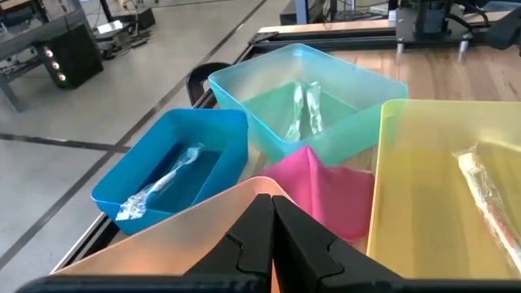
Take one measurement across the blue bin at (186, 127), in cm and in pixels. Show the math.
Physical span ≈ 22.5 cm
Opposite edges: (95, 200), (246, 126)
Span in the image = √((246 − 95)² + (200 − 126)²) = 168 px
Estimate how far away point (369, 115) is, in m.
0.443
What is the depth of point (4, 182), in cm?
209.6
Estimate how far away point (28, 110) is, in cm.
300.9
